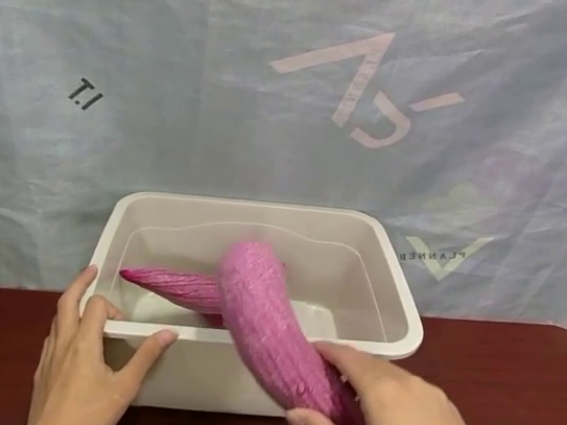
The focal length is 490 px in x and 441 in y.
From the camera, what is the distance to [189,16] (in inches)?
16.32

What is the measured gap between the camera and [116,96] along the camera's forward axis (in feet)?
1.621

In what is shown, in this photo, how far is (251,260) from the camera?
372 mm

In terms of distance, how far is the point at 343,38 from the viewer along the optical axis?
44.4 cm

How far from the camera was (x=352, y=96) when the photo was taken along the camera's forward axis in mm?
485

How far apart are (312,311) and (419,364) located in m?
0.150

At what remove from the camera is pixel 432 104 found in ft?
1.638

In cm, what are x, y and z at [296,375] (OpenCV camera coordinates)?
(0.8, 12.0, 34.7)

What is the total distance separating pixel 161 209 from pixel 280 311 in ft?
0.967

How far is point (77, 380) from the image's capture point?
0.384 metres

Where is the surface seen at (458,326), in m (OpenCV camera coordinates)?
(0.250, 0.180, 0.766)

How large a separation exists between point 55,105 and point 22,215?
0.172 meters

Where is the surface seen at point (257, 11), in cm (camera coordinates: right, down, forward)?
(-2.3, -19.3, 41.2)

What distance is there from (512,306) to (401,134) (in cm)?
36.9

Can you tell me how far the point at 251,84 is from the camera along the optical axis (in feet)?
1.559

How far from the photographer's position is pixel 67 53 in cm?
45.9
